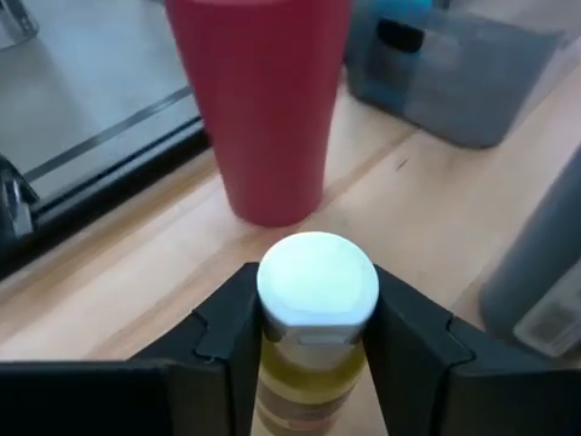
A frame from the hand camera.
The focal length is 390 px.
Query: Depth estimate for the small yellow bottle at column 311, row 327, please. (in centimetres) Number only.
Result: 8.0
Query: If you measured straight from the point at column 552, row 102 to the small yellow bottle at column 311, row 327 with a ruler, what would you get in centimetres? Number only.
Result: 30.6
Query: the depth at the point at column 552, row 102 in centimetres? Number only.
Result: 29.5
